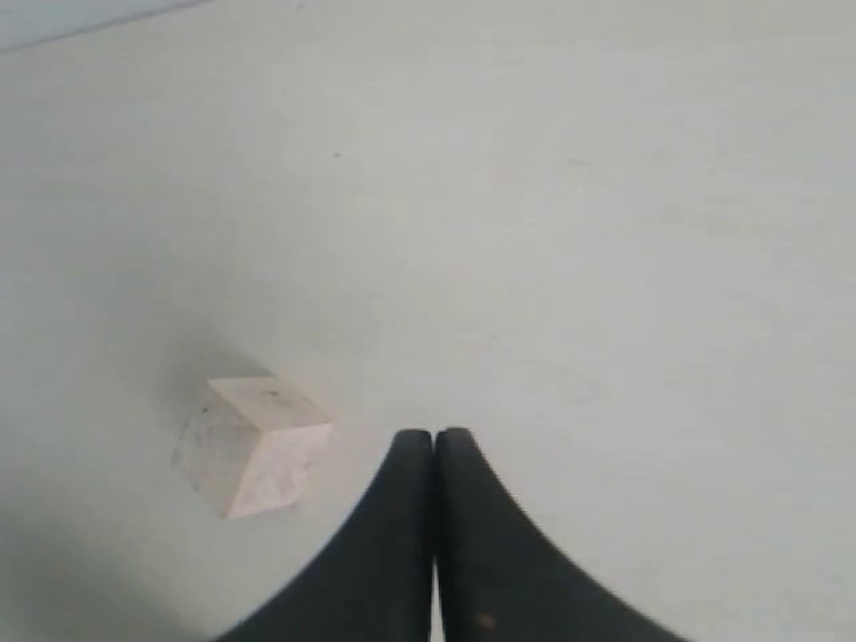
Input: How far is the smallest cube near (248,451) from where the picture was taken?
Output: approx. 24.2cm
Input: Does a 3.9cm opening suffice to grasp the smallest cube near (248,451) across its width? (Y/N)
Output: N
